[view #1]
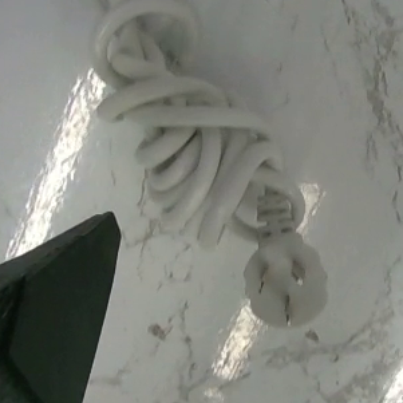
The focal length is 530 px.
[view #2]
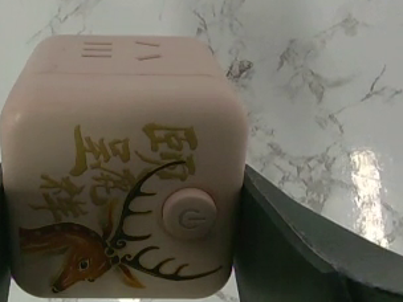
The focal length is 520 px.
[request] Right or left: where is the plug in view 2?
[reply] left
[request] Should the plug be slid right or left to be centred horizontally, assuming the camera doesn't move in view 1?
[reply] left
